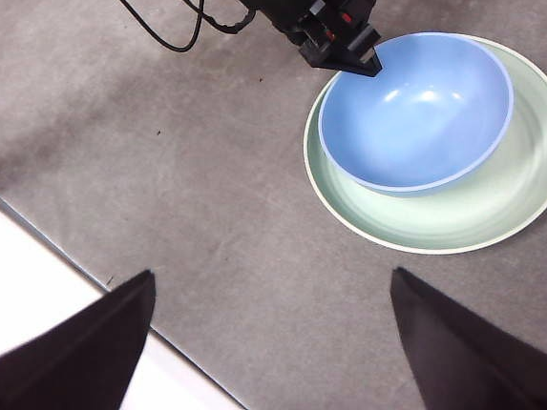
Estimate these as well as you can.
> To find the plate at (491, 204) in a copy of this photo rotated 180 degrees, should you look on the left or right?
Left.
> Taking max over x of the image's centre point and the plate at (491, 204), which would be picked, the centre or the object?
The object.
